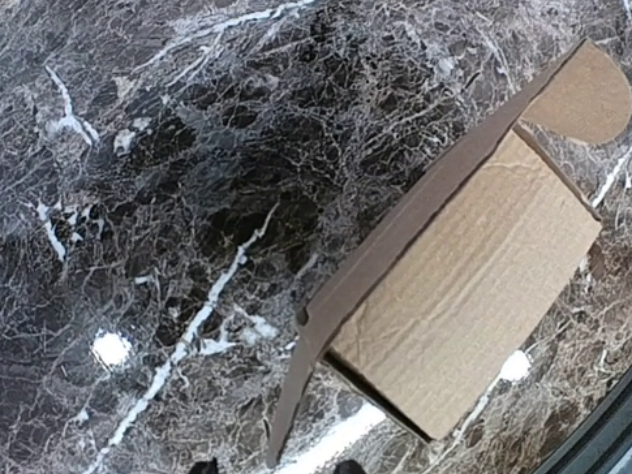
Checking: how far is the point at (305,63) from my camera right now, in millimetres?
253 mm.

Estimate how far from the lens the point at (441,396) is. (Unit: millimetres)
144 mm.

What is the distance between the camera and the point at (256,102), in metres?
0.249 m.

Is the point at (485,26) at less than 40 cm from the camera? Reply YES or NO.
YES.

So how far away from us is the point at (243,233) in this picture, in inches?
9.6 in.

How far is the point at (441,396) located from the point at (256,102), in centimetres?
18.6 cm.

